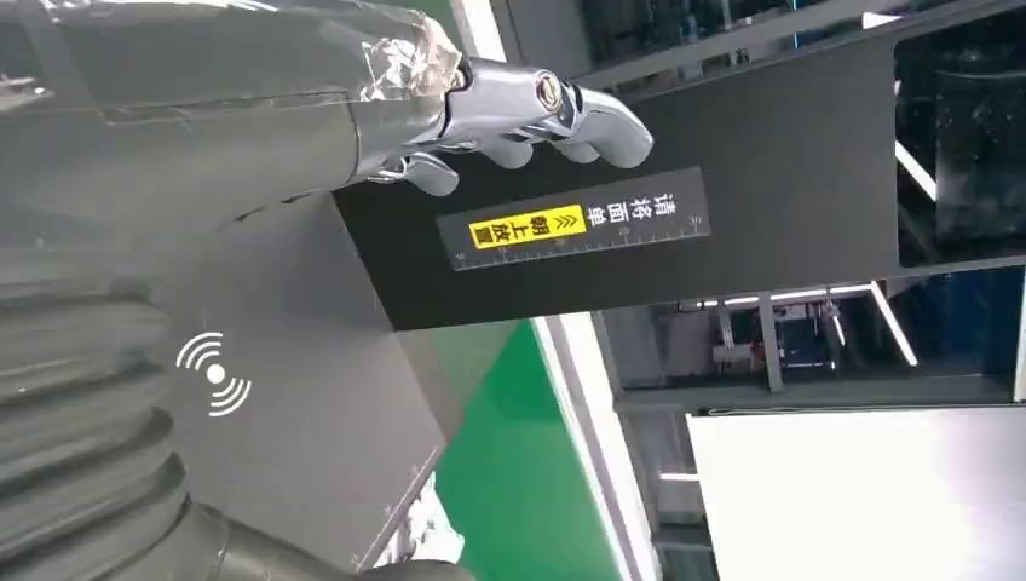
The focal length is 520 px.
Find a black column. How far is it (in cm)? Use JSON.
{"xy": [726, 134], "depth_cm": 31.9}
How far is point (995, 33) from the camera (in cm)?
25.8
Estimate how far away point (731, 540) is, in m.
2.917
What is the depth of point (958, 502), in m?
2.376
